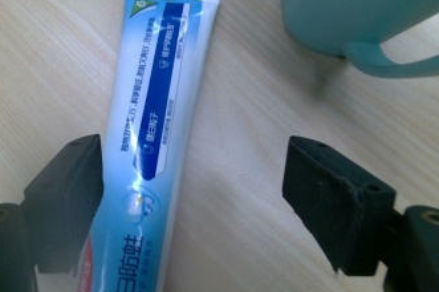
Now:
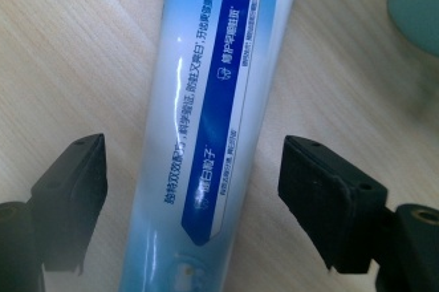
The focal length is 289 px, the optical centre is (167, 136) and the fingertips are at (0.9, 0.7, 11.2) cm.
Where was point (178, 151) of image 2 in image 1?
[130, 115]
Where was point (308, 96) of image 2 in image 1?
[234, 85]
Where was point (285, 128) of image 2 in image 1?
[220, 108]
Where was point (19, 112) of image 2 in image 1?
[15, 107]
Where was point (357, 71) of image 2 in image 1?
[269, 66]
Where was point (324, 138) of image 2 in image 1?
[249, 115]
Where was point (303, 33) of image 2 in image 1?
[226, 43]
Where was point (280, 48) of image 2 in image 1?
[206, 49]
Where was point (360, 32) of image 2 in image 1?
[267, 40]
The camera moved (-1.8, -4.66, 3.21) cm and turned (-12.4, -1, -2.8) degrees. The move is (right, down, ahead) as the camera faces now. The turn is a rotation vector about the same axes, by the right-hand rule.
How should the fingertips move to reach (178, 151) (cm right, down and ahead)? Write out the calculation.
In image 1: (130, 115)
Lens distortion: small
Corrected for the turn = (130, 115) rotated by (12.4, 1, 2.8) degrees = (136, 48)
Parallax in y = 48 − 151 = -103 px
Pixels from centre = 48 − 136 = -88 px
Depth = (focal length × move down − pixels from centre × move ahead) / parallax = (289 × (-4.66) − (-88) × 3.21) / (-103) = (-1346.74 − (-282.48)) / (-103) = -1064.26 / (-103) = 10.3 cm
Right of the camera = (x − centre x) × depth / focal length = (178 − 167) × 10.3 / 289 = 0.4 cm
Down from the camera = (y − centre y) × depth / focal length = (151 − 136) × 10.3 / 289 = 0.5 cm
From the fingertips = (right, down, depth) − fingertips = (0.4, 0.5, 10.3) − (0.9, 0.7, 11.2) = (-0.5, -0.2, -0.9) cm
Between the fingers? yes
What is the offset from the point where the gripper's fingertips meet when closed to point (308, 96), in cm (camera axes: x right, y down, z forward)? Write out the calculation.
In image 1: (234, 85)
Lens distortion: small
Corrected for the turn = (234, 85) rotated by (12.4, 1, 2.8) degrees = (248, 20)
Parallax in y = 20 − 96 = -76 px
Pixels from centre = 20 − 136 = -116 px
Depth = (focal length × move down − pixels from centre × move ahead) / parallax = (289 × (-4.66) − (-116) × 3.21) / (-76) = (-1346.74 − (-372.36)) / (-76) = -974.38 / (-76) = 12.8 cm
Right of the camera = (x − centre x) × depth / focal length = (308 − 167) × 12.8 / 289 = 6.2 cm
Down from the camera = (y − centre y) × depth / focal length = (96 − 136) × 12.8 / 289 = -1.8 cm
From the fingertips = (right, down, depth) − fingertips = (6.2, -1.8, 12.8) − (0.9, 0.7, 11.2) = (5.3, -2.5, 1.6) cm
Between the fingers? no
